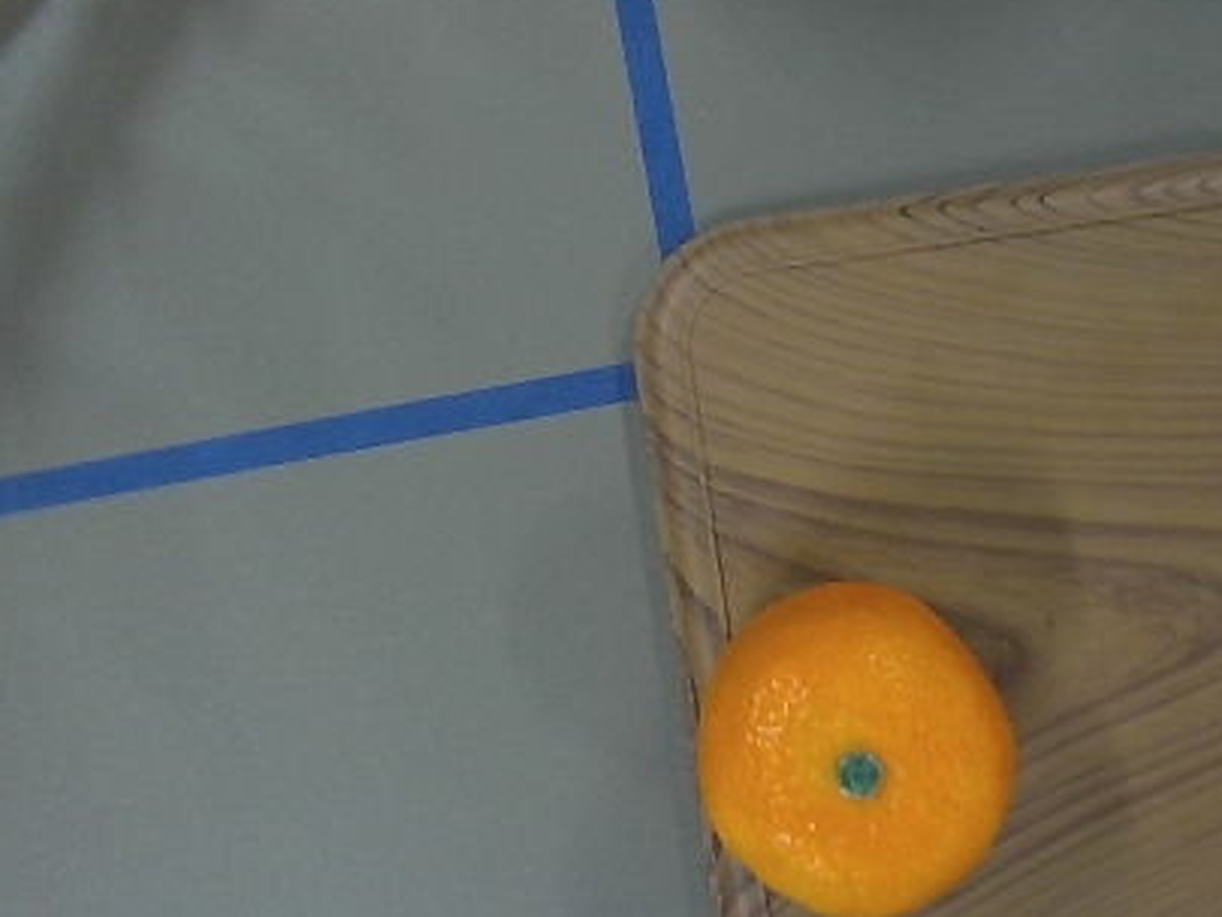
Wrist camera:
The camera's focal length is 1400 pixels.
Prompt: Which half of the frame is the worse place to drop a tool that must not touch the orange located at (858, 761), right or left? Return JSON.
Response: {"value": "right"}

Prompt: In photo terms, if a rope tied to the orange located at (858, 761) is pulled leftwards, does the orange located at (858, 761) move away from the centre or toward the centre? Return JSON.
Response: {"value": "toward the centre"}

